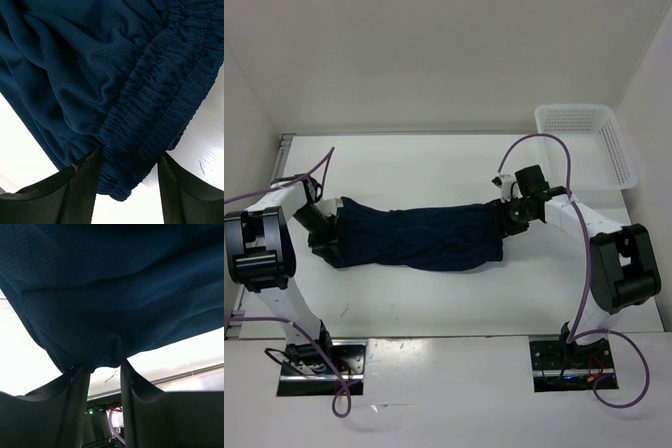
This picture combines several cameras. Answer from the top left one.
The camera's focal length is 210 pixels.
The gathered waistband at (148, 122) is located 1.3 in from the end effector's fingertips.
